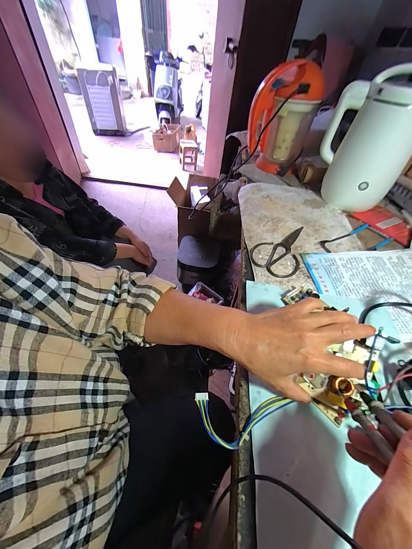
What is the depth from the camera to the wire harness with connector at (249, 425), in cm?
25.6
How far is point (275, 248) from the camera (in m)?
0.488
